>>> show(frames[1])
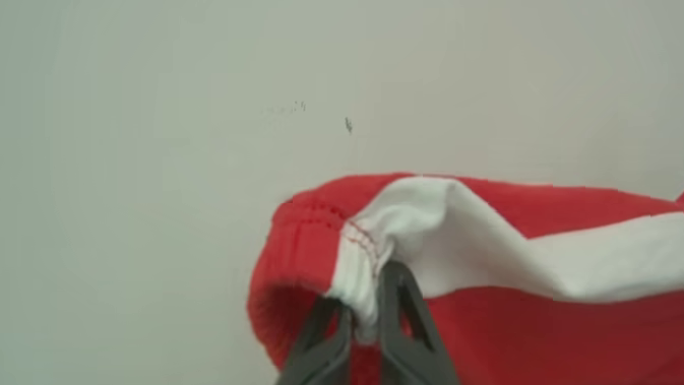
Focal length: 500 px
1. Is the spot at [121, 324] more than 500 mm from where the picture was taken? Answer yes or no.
no
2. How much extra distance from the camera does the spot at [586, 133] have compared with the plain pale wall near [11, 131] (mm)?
Just about 119 mm.
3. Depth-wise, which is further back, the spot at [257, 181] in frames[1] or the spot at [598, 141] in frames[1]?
Farther: the spot at [598, 141] in frames[1]
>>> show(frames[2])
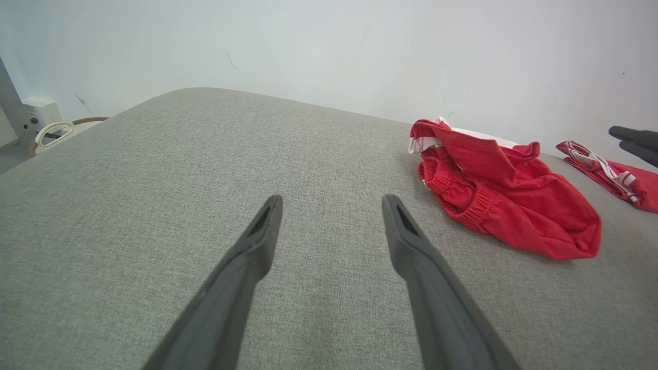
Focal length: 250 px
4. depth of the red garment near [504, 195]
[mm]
The depth is 231 mm.
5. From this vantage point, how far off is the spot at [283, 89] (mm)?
It's roughly 603 mm from the lens.
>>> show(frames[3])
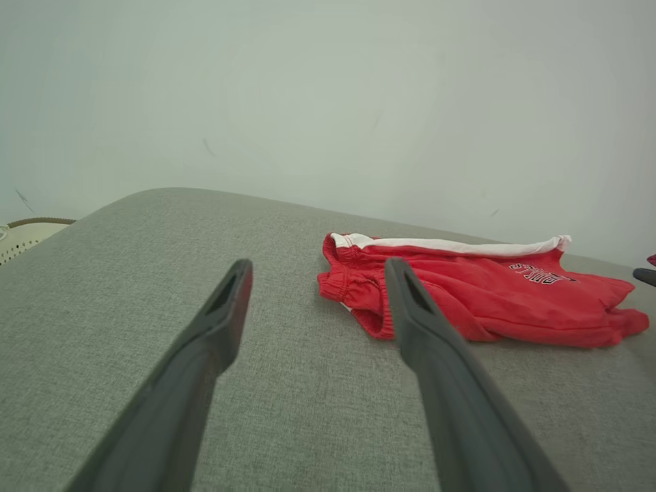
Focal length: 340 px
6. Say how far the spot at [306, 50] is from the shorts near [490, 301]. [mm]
The distance is about 469 mm.
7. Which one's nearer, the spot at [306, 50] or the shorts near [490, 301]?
The closer one is the shorts near [490, 301].
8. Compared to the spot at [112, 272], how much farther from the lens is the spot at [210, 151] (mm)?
My estimate is 321 mm.
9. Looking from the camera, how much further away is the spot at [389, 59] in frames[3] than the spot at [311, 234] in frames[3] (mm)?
by 138 mm
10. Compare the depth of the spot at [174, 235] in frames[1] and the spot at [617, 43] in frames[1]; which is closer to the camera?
Going with the spot at [174, 235] in frames[1].
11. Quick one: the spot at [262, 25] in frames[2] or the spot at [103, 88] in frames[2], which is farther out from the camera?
The spot at [103, 88] in frames[2], I'd say.
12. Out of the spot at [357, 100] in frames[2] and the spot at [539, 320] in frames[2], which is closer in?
I'd say the spot at [539, 320] in frames[2].
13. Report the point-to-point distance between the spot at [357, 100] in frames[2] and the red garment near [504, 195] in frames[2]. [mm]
Around 438 mm, point to point.
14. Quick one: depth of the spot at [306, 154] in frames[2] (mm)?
Roughly 282 mm.
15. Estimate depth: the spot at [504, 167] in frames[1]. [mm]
Roughly 323 mm from the viewpoint.
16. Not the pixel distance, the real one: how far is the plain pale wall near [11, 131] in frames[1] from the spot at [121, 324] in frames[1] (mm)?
approx 107 mm
